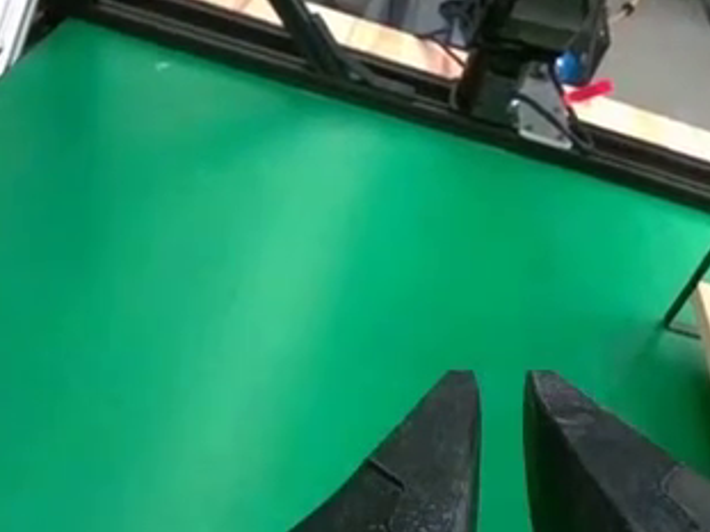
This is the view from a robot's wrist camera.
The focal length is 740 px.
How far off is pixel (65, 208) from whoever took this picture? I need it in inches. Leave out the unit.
18.8
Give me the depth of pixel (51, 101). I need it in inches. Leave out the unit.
22.1
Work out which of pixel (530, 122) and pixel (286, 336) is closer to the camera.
pixel (286, 336)
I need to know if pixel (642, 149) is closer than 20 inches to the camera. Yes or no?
no
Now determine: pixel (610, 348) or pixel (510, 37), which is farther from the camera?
pixel (510, 37)
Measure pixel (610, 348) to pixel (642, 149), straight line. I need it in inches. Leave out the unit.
11.0
